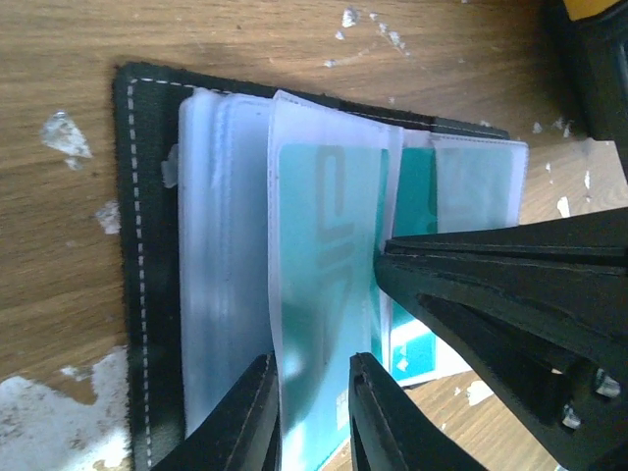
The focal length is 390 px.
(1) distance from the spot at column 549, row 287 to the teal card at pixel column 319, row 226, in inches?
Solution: Roughly 2.2 in.
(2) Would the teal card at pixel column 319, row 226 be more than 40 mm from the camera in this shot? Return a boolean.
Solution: True
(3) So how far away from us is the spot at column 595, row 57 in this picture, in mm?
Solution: Roughly 152 mm.
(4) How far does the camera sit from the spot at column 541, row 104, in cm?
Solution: Roughly 18.8 cm.
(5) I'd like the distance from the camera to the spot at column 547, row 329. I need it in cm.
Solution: Roughly 8.3 cm.
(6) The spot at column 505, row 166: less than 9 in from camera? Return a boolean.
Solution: True
